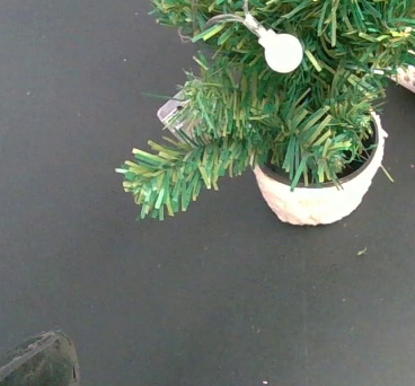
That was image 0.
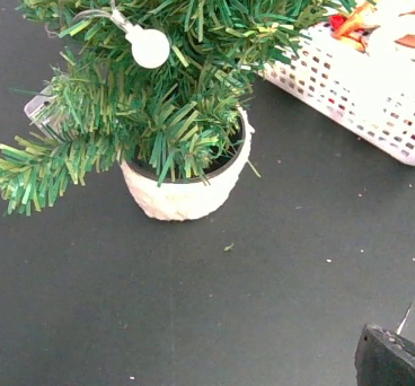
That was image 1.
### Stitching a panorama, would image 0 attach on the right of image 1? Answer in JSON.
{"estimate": "no"}

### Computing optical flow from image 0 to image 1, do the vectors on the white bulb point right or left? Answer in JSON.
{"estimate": "left"}

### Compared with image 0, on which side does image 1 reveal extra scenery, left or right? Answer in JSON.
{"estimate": "right"}

